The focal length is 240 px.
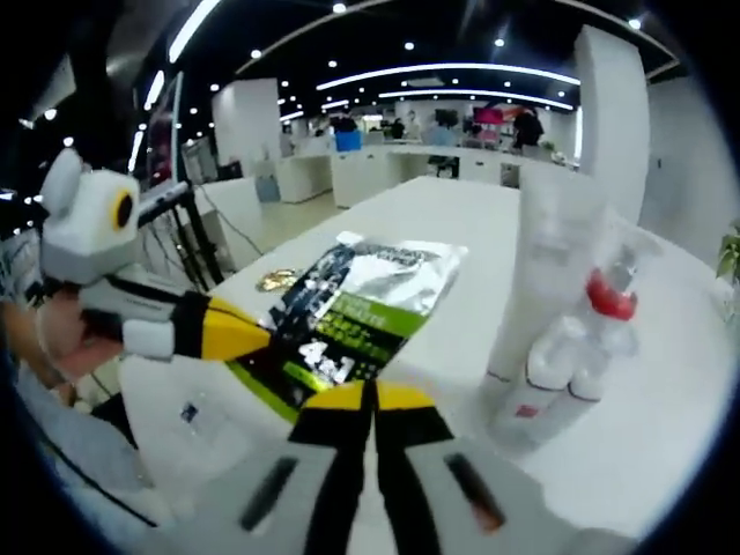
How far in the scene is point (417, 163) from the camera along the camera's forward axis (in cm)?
297.1

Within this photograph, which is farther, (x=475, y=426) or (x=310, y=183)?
(x=310, y=183)

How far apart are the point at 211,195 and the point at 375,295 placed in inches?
74.47

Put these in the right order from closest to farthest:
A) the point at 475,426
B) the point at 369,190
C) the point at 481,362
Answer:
the point at 475,426
the point at 481,362
the point at 369,190

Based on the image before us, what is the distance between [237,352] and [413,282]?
0.406 feet

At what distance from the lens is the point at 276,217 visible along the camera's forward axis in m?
3.024

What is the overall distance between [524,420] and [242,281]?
0.428 m

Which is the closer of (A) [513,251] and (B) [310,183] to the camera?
(A) [513,251]

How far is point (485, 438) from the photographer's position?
5.82 inches

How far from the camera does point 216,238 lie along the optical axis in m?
1.698

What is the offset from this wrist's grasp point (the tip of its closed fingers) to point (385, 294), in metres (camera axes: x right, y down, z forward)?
(-0.002, -0.043, 0.030)

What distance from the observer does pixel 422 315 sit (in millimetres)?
143

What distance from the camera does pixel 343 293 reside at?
16.7 cm

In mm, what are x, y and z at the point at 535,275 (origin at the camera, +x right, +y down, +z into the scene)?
(87, 0, 107)

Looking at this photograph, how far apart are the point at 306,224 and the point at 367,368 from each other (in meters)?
2.708

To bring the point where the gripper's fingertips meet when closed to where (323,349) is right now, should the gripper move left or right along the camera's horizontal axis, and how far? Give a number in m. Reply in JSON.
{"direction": "left", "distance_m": 0.041}

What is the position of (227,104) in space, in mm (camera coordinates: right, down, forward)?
(-2502, -2961, 2837)

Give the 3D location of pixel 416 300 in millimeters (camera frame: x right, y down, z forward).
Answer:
(28, 15, 151)

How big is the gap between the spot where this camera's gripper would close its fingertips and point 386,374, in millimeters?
96

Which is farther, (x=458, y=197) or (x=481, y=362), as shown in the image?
(x=458, y=197)

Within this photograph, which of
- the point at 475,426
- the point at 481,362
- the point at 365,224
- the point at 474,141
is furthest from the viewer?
the point at 474,141

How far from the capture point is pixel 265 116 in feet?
10.910

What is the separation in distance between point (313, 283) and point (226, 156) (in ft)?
15.007

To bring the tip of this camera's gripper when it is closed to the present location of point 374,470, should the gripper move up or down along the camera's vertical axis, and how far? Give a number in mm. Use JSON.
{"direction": "down", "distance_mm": 92}

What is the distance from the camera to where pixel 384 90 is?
449.3 centimetres

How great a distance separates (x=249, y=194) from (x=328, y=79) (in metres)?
4.353

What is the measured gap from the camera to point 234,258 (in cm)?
177.8
